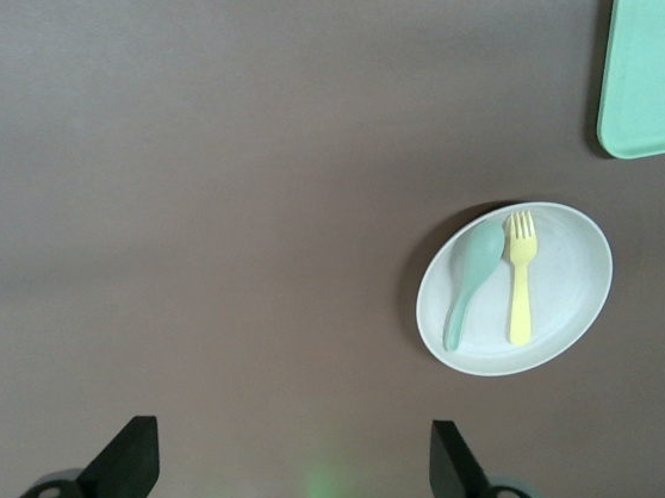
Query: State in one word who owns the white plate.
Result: Unknown
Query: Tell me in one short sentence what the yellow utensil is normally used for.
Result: It is a fork, normally used for picking up and eating food.
Query: Does the end effector need a leftward or rightward shift to align with the plate at (565,321)?
Result: right
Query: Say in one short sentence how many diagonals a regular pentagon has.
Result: A regular pentagon has five diagonals.
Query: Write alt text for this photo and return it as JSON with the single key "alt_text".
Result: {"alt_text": "A white plate holding a pale green spoon and a yellow fork on a plain grey-brown surface, with part of a mint-green tray at the upper right and two black gripper fingers at the bottom."}
